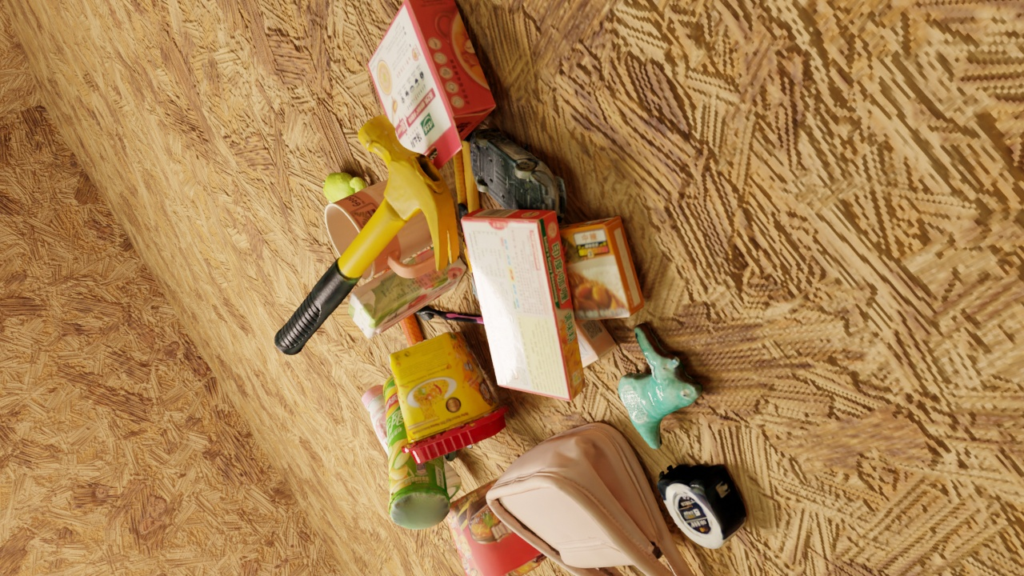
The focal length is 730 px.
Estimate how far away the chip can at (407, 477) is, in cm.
91.8
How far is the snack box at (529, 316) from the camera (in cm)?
59.2
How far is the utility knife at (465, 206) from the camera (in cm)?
71.3
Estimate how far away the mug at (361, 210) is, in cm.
73.6
